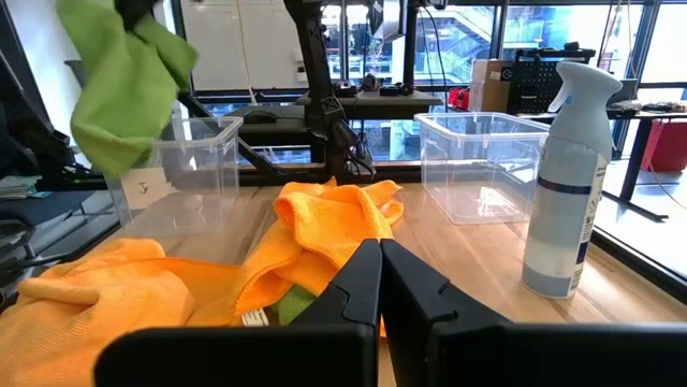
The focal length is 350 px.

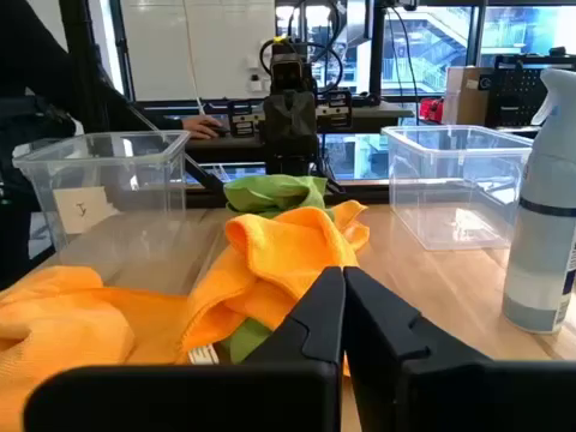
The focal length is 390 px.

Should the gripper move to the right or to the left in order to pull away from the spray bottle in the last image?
left
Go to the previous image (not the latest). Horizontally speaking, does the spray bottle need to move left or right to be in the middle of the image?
left
